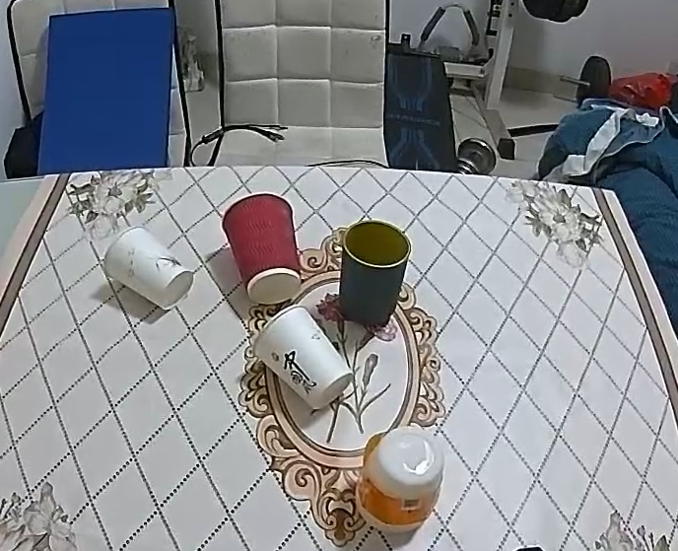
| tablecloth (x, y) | 489,395 |
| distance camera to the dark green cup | 62.8 cm |
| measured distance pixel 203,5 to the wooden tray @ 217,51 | no wooden tray visible |
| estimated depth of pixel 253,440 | 58.6 cm |
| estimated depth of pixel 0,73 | 122.5 cm |
